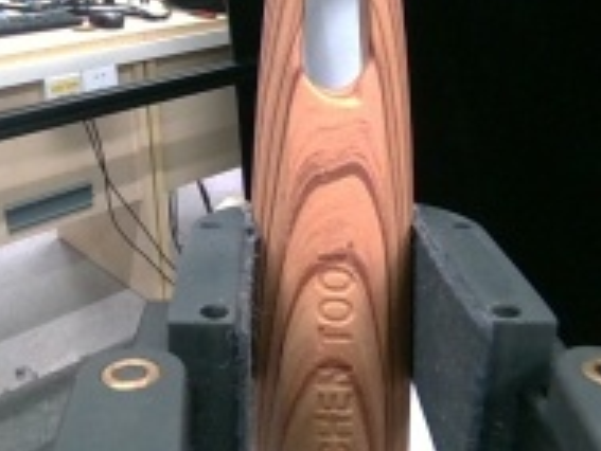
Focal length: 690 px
Operator: 1.4 metres — is pixel <103, 284> closer than that to the camera?
A) No B) Yes
Robot: A)
Operator: 0.97 metres — is pixel <20, 192> closer than that to the camera?
A) Yes B) No
Robot: B)
Operator: 0.1 metres — is pixel <462, 370> closer than that to the camera?
A) No B) Yes
Robot: B)
Operator: 0.067 metres — is pixel <360, 119> closer than that to the camera?
A) No B) Yes
Robot: A)
Operator: 0.8 metres — is pixel <112, 58> closer than that to the camera?
A) Yes B) No
Robot: B)
Operator: 1 metre — is pixel <205, 42> closer than that to the camera?
A) No B) Yes
Robot: A)
Operator: What's the distance to pixel <68, 42> from the camera position?
A) 1.58 metres B) 0.91 metres
Robot: A)
